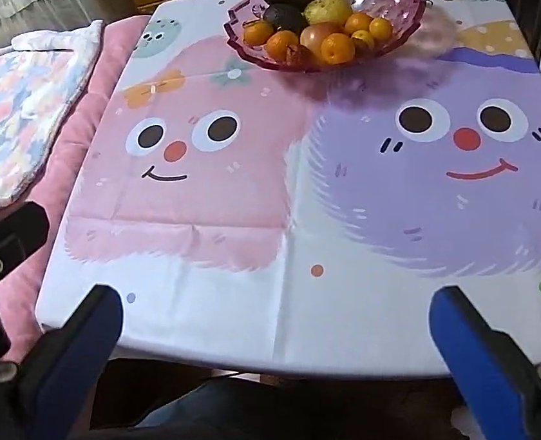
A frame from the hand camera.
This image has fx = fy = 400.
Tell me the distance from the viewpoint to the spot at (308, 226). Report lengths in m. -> 0.410 metres
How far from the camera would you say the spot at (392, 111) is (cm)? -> 44.5 centimetres
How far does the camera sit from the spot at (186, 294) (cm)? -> 41.2 centimetres
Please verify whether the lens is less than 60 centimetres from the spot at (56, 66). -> nope
